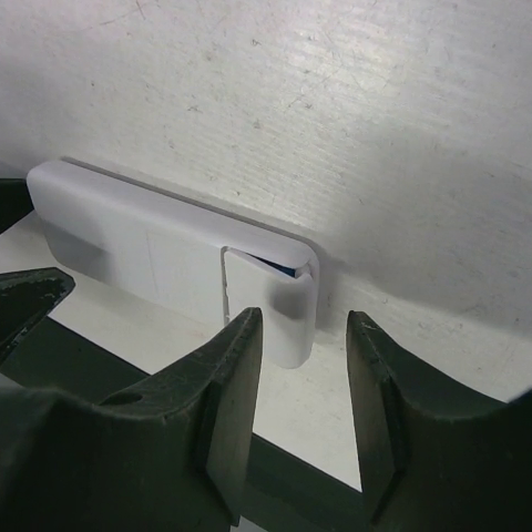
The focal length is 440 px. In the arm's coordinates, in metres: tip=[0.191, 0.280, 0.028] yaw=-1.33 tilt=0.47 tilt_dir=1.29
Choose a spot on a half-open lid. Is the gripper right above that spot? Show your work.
Half-open lid: at (258, 294)
Spot straight below the gripper: (317, 296)
Offset right in the image ≈ -0.021 m
Offset up in the image ≈ -0.003 m
Image right, in the arm's axes = (cos(yaw), sin(yaw)) = (cos(-1.33), sin(-1.33)) = (0.238, -0.971)
Image up, in the arm's axes = (-sin(yaw), cos(yaw)) = (0.971, 0.238)
Move = offset right · image right + offset up · image up = -0.021 · (0.238, -0.971) + (-0.003) · (0.971, 0.238) = (-0.008, 0.020) m
Goal = tip + move = (0.191, 0.280) + (-0.008, 0.020) = (0.183, 0.300) m
Distance to move = √((-0.008)² + 0.020²) = 0.022 m
Lined up (within 0.02 m)? 0.022 ≥ 0.02, so no
